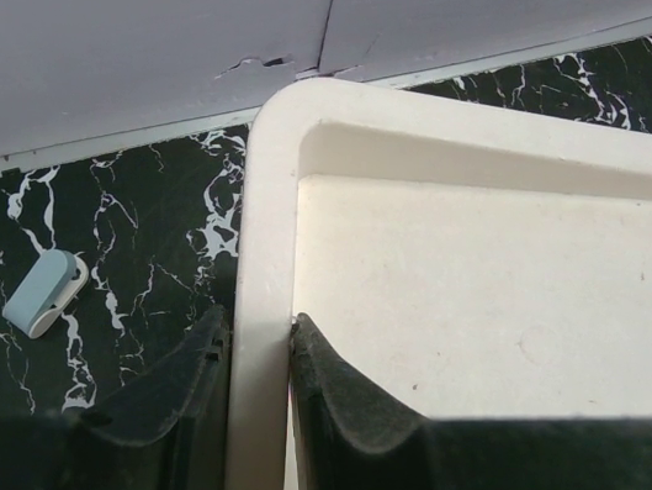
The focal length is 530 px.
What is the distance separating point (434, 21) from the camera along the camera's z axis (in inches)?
17.28

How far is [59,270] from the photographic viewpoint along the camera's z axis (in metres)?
0.353

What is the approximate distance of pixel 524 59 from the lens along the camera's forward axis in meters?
0.500

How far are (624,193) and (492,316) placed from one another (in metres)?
0.067

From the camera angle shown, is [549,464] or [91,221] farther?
[91,221]

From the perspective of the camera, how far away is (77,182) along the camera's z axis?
40.9 centimetres

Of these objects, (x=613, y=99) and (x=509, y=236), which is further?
(x=613, y=99)

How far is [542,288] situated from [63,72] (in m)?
0.333

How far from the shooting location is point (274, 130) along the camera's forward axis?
143 mm

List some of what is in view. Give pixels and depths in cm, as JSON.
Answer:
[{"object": "small pale blue-grey clip", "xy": [43, 293], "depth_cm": 35.1}]

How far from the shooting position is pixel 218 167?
430mm

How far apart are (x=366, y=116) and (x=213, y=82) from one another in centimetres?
29.8

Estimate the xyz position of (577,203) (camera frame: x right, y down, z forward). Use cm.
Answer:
(8.7, -1.5, 19.6)

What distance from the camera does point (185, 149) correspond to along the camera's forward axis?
43.0cm

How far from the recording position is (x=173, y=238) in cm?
40.9

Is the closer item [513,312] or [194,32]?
[513,312]

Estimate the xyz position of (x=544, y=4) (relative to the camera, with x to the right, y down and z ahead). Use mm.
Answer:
(179, -199, 463)

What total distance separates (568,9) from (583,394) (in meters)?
0.410
